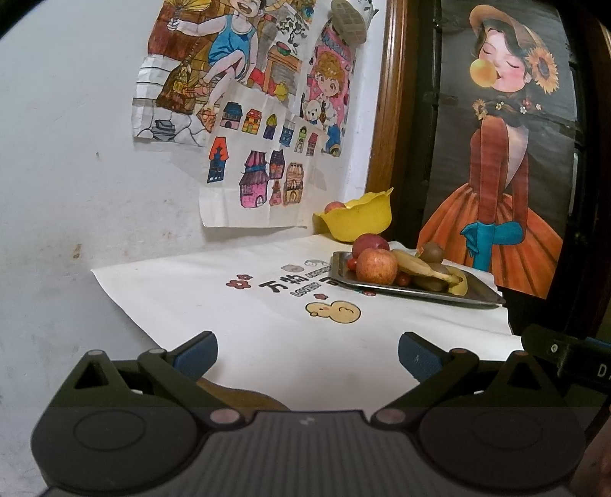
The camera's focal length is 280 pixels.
Q1. Measure the width of the reddish fruit located at <376, 264> from the image. Report lengths in cm. Number only.
A1. 6.4

Q2. Give the depth of the kiwi located at <431, 252> relative to the camera. Report lengths in cm. Number only.
A2. 48.1

